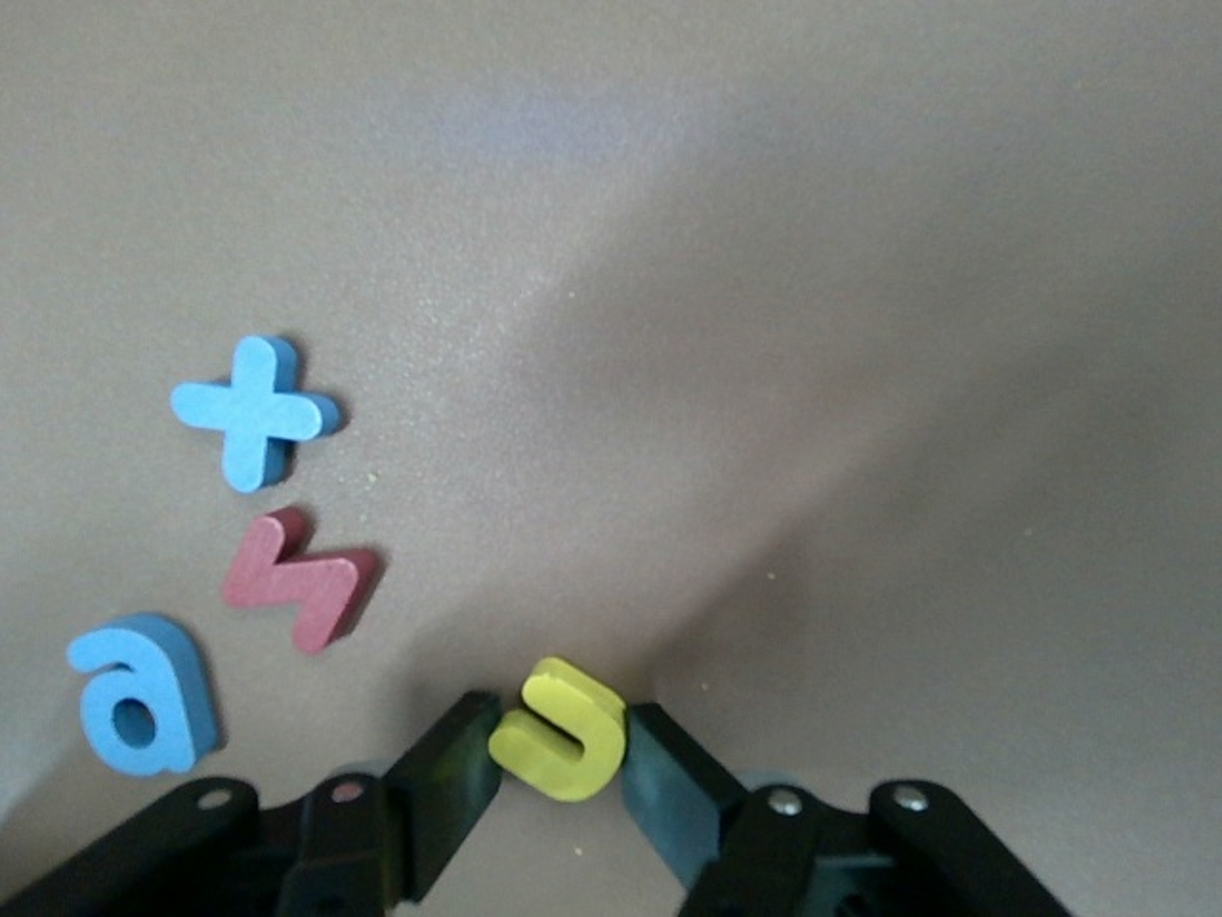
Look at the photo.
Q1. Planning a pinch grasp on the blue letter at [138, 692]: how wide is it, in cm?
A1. 2.6 cm

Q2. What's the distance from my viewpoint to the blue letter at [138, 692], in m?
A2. 0.154 m

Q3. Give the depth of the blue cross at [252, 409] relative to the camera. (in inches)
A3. 5.5 in

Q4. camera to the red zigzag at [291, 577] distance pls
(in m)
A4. 0.145 m

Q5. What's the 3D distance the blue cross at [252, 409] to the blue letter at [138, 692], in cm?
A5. 6.7 cm

